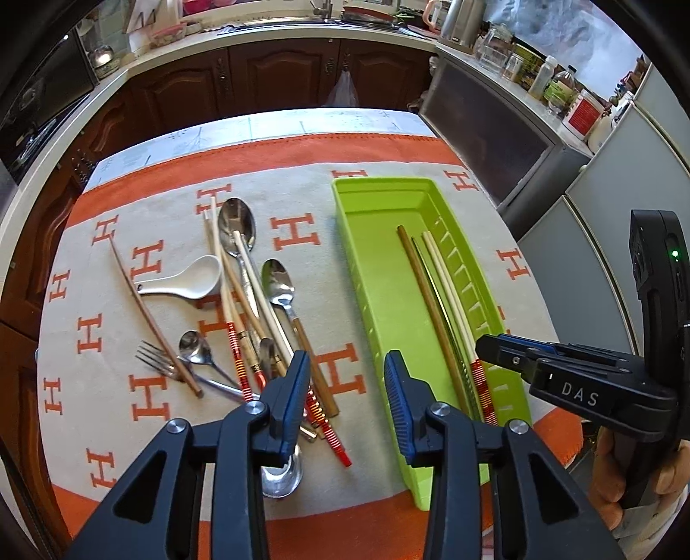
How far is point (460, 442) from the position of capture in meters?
0.060

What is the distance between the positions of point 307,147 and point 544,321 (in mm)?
393

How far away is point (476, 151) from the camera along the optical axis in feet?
2.167

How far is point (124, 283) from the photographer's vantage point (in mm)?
217

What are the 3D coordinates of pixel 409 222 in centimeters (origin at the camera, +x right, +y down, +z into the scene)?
(7.5, -7.9, 29.0)

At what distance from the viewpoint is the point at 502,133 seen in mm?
541

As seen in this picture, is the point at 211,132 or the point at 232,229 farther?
the point at 211,132

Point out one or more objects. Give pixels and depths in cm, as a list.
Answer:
- brown chopstick (425, 297): 24.8 cm
- white ceramic spoon (186, 282): 22.5 cm
- lime green tray (380, 284): 25.0 cm
- long brown stick (156, 329): 20.0 cm

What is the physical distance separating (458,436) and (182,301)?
0.246 meters

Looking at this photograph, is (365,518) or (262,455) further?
(365,518)

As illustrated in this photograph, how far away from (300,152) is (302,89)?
2.140 ft

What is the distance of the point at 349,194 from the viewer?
263 mm

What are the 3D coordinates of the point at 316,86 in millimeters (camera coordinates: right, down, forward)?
(-95, -719, 721)

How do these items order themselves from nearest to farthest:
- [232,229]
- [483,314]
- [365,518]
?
[365,518] < [483,314] < [232,229]

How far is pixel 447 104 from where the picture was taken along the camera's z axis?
69.9cm

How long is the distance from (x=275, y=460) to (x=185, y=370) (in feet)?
0.558

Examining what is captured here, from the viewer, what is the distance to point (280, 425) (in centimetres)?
7.2

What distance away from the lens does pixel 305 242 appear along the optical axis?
263 mm
